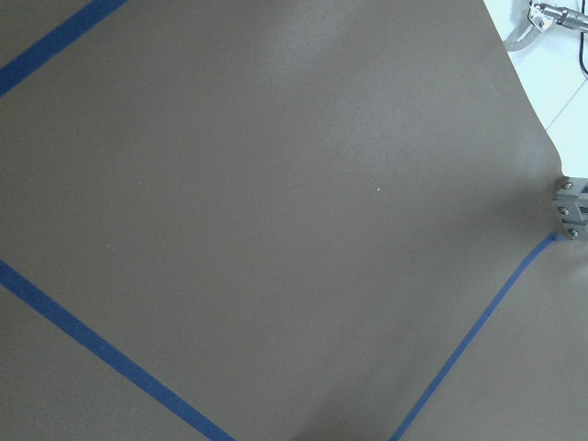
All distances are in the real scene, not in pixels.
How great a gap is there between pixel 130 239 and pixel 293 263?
11.7cm

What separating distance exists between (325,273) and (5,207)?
21.4 cm

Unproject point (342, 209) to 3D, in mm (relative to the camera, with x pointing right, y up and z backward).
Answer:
(38, 10, -332)

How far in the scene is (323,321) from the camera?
1.111 ft

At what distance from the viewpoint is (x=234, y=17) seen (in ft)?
0.903

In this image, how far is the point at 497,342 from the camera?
17.26 inches

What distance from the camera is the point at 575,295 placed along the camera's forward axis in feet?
1.608

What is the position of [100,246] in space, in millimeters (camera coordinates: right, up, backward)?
(-117, -15, -258)

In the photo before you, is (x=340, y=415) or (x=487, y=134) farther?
(x=487, y=134)

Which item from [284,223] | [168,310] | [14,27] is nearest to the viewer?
[14,27]

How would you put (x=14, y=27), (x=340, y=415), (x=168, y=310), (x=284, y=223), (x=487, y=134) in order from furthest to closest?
(x=487, y=134) → (x=340, y=415) → (x=284, y=223) → (x=168, y=310) → (x=14, y=27)

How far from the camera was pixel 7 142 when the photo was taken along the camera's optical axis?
0.229 m

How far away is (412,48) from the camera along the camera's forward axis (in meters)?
0.341

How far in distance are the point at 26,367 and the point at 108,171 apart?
125 mm

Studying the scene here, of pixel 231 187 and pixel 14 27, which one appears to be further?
pixel 231 187

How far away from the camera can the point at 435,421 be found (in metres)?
0.413

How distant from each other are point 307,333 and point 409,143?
17.5 cm

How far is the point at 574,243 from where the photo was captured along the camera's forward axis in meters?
0.475

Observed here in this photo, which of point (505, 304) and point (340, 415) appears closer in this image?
point (340, 415)

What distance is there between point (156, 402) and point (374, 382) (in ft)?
0.603

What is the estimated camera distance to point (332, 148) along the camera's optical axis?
321 millimetres

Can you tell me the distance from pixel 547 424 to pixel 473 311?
213 millimetres

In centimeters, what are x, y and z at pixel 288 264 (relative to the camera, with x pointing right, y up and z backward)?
(-0.4, -3.1, -31.8)
